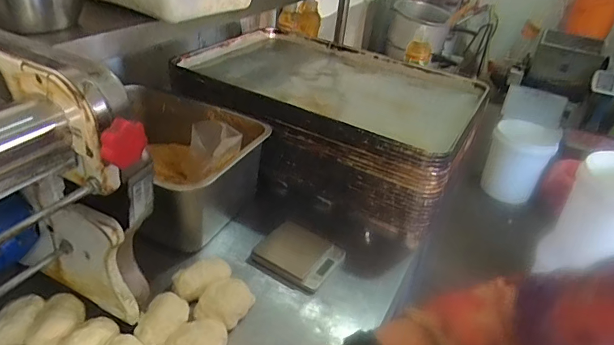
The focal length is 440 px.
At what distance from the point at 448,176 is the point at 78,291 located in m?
0.60

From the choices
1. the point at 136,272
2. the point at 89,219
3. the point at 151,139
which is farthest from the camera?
the point at 151,139

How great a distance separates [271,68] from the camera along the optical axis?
3.406ft

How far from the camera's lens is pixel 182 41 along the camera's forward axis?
114.9 cm

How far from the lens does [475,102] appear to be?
40.42 inches

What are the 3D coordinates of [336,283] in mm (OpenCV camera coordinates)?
(47, 176, 697)

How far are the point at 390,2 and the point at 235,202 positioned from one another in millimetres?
1870

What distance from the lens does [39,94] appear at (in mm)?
403

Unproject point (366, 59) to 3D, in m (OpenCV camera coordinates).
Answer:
(0.149, -0.284, 1.094)

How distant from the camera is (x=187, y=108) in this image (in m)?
0.86

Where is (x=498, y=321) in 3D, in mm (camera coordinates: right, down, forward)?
(152, 119, 348)

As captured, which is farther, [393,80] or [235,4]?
[393,80]

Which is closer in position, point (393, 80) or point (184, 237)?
point (184, 237)

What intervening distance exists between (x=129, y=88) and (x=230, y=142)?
0.31 metres

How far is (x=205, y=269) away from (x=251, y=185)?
0.20m

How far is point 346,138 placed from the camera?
75.4 centimetres

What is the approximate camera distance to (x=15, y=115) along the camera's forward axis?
37.7cm

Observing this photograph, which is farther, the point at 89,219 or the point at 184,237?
the point at 184,237

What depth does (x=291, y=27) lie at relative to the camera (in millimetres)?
1329

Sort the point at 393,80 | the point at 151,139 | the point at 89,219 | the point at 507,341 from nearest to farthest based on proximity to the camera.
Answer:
the point at 507,341 → the point at 89,219 → the point at 151,139 → the point at 393,80

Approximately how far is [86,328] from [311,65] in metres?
0.74

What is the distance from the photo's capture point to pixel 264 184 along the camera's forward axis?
2.990 feet

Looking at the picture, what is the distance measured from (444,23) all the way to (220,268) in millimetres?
2475
